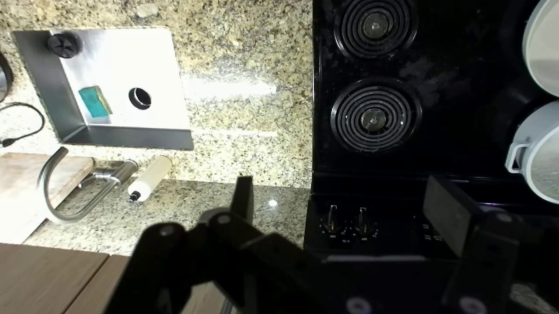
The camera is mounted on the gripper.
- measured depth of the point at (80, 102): 104.2 centimeters.
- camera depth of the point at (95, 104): 102.2 centimeters.
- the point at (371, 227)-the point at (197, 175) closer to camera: The point at (371, 227).
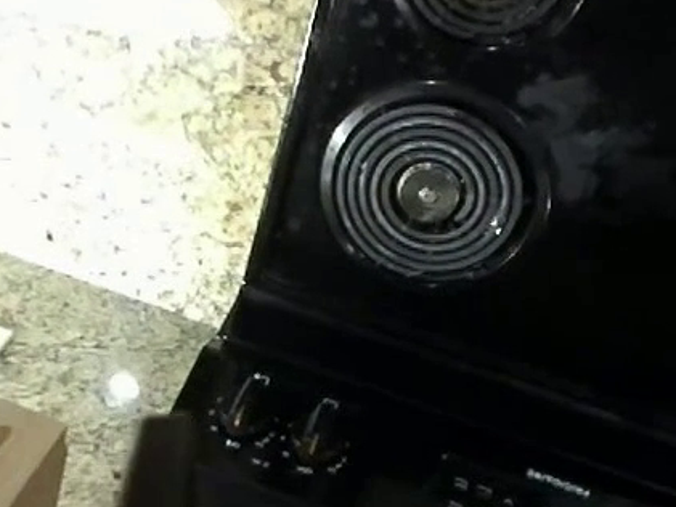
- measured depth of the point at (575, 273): 119.2 centimeters.
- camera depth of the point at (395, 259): 122.0 centimeters.
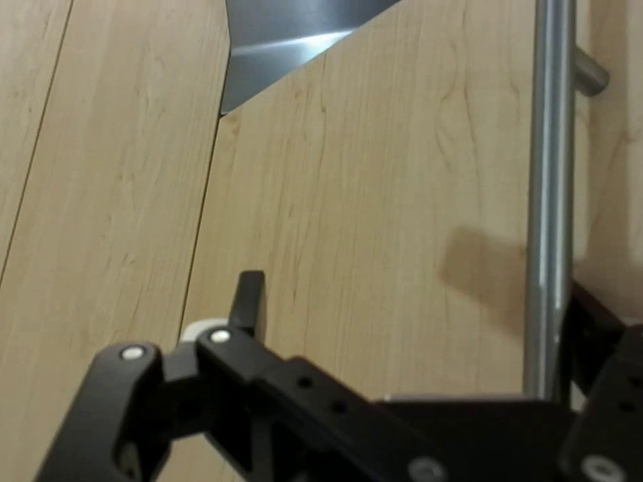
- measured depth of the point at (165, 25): 52.7 centimeters.
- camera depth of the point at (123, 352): 10.4 centimeters.
